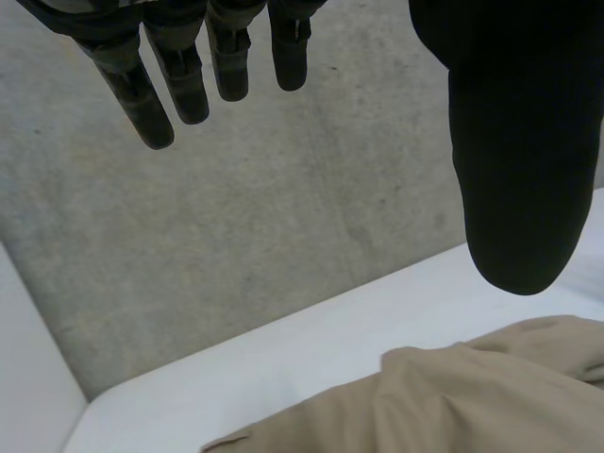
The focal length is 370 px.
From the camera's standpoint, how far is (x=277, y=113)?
68.5 centimetres

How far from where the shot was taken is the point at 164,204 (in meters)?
0.670

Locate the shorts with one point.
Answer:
(453, 402)

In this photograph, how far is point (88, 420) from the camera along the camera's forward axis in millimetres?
618

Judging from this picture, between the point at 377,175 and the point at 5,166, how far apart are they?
657 mm

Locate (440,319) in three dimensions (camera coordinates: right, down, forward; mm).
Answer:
(213, 139, 572)

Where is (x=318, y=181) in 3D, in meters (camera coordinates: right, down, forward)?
(0.030, -0.094, 0.724)

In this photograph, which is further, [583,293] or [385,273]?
[385,273]

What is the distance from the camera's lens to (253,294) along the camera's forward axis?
73.3 cm

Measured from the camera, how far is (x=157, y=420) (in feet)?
1.802

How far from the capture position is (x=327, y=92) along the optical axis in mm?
698

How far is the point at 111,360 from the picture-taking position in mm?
695

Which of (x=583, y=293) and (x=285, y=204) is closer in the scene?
(x=583, y=293)

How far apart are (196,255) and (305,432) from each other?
0.414 meters

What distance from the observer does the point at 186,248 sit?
2.268 ft

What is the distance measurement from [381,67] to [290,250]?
1.303 feet

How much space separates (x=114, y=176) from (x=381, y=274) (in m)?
0.549
